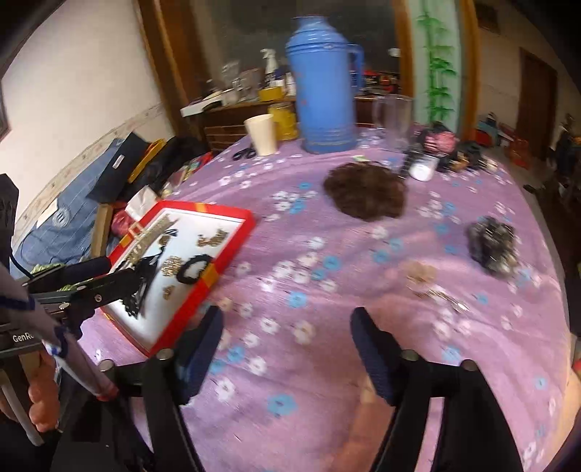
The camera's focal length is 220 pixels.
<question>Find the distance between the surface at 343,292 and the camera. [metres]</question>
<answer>0.258</answer>
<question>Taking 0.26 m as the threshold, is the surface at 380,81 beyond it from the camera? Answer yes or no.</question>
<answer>yes</answer>
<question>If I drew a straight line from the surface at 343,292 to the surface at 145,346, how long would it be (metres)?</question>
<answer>0.273</answer>
